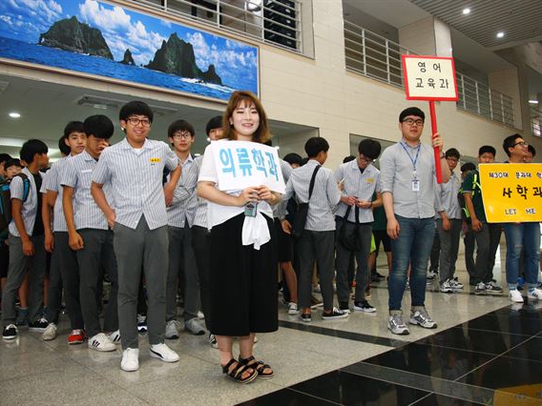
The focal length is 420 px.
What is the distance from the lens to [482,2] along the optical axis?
10982 millimetres

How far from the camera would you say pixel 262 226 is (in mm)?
2068

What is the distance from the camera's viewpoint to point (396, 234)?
3019 millimetres

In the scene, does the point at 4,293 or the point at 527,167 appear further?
the point at 527,167

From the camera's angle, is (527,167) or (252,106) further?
(527,167)

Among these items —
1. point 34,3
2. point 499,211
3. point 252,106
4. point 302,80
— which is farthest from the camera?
point 302,80

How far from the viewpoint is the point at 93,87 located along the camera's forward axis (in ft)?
18.0

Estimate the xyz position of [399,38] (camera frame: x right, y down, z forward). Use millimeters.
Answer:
(3722, -4777, 12132)

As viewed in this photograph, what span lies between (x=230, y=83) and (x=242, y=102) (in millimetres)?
4996

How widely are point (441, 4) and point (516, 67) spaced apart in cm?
670

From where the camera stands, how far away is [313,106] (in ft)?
27.0

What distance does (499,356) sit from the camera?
2.40 m

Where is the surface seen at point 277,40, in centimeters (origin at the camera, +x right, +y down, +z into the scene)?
(12, -328, 839)

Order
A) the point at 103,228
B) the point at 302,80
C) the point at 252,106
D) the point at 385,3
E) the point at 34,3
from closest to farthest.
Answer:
the point at 252,106 < the point at 103,228 < the point at 34,3 < the point at 302,80 < the point at 385,3

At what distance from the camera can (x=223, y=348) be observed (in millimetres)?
2114

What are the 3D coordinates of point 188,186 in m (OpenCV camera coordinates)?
(-0.59, -0.12, 2.95)

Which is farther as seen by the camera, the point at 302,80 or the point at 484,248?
the point at 302,80

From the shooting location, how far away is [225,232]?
2059 mm

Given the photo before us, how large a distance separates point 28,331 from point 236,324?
236cm

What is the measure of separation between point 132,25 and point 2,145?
5499 millimetres

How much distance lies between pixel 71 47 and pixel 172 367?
4.55m

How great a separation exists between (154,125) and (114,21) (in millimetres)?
2406

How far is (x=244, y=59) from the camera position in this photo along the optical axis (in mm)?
7064
